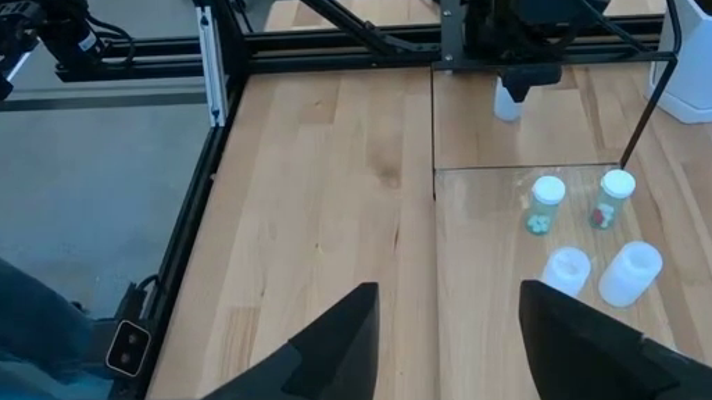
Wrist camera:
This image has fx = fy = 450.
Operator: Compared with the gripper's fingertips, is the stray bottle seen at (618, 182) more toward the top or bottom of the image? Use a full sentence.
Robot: The stray bottle seen at (618, 182) is nearer the top of the image than the gripper's fingertips.
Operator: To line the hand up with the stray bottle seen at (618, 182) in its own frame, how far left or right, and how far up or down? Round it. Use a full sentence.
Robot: The alignment correction needed for the stray bottle seen at (618, 182) in the gripper frame is 0.17 m right and 0.05 m down.
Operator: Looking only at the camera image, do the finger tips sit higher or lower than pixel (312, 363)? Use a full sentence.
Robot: In the camera image, the finger tips appear higher than pixel (312, 363).
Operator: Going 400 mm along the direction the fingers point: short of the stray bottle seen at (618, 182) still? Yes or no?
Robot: no
